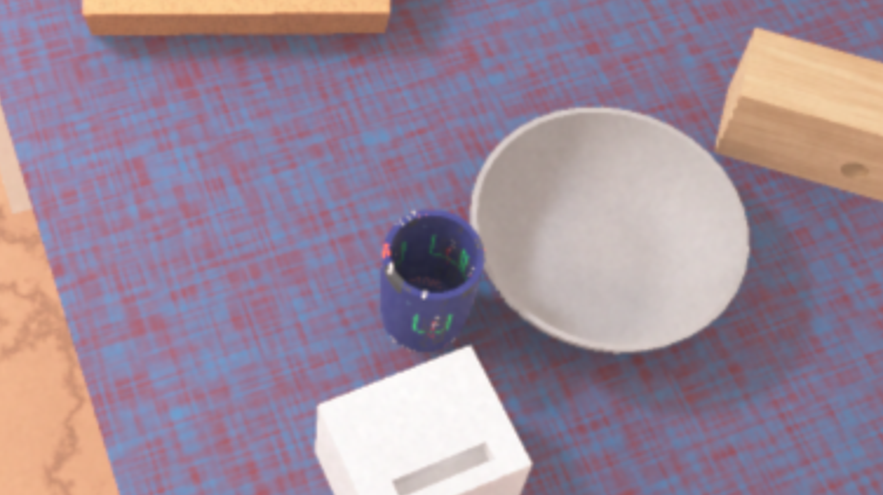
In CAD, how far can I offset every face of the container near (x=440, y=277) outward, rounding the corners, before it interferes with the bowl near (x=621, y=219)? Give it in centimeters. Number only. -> 0.4
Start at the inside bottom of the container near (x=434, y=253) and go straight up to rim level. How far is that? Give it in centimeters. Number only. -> 5.8
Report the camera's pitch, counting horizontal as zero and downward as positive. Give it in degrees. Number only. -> 61
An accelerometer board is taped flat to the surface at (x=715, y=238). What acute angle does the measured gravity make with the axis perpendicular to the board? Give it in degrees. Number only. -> 53
